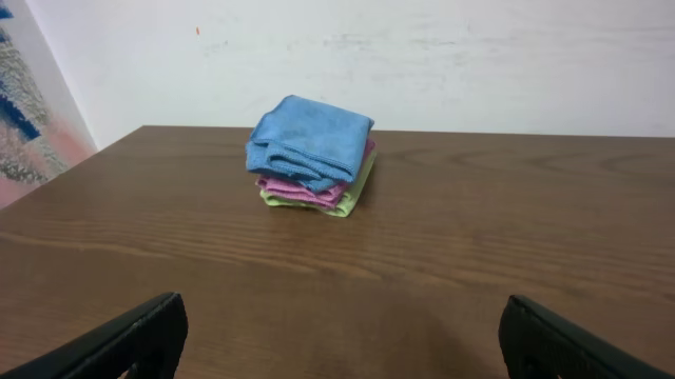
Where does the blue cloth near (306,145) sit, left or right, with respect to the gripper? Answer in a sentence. I'm going with left.
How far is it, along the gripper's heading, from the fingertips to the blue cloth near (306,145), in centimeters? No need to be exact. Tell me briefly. Roughly 29 centimeters ahead of the tips.
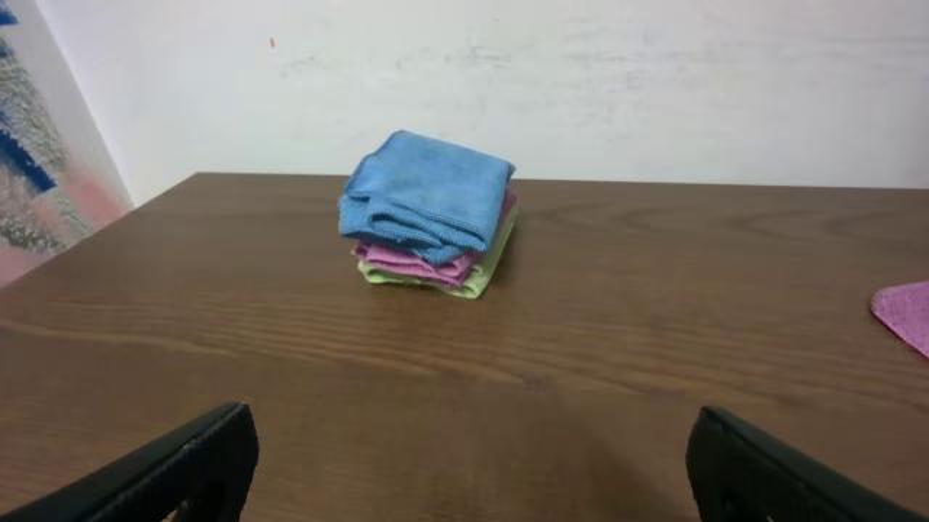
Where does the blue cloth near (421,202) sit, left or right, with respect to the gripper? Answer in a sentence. I'm going with left.
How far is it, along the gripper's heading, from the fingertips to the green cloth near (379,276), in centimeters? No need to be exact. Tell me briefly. Roughly 31 centimeters ahead of the tips.
